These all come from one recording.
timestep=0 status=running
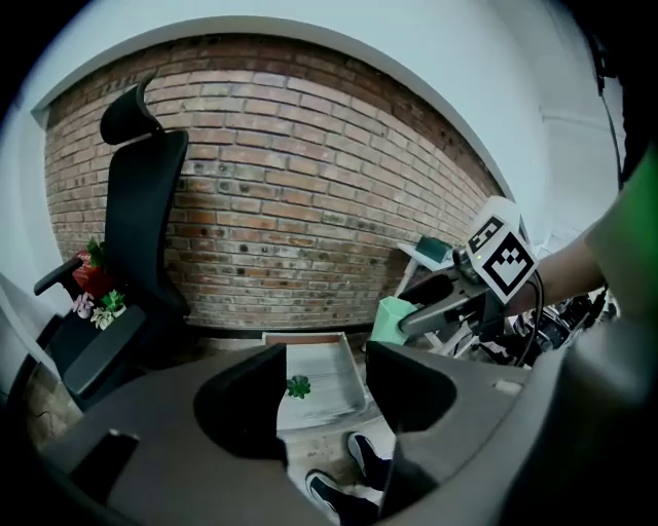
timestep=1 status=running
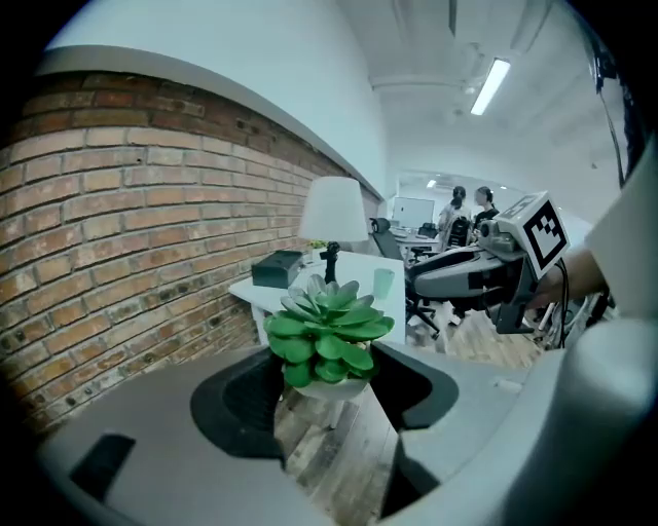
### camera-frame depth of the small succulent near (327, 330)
8.9 cm.

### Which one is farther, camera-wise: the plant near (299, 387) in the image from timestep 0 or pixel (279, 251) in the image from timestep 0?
Pixel (279, 251) in the image from timestep 0.

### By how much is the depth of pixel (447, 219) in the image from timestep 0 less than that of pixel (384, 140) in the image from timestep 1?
130.5 cm.

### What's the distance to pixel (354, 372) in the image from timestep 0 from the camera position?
48.9 cm.

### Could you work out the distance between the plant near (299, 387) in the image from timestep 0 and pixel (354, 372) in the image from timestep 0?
20.6 cm.

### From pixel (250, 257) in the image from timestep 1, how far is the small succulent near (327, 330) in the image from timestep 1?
66.6 cm.

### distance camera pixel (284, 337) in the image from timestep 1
8.7 cm.

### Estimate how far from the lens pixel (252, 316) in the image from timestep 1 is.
71.2 cm.

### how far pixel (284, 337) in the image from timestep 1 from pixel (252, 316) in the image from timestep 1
74.9 cm.

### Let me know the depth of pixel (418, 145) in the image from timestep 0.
56.9 cm.

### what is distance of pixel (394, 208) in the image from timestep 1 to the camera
433.1 cm.

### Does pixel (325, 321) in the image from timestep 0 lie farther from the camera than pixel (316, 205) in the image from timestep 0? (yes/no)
Yes.

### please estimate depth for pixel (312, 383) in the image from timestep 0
46.2 cm.

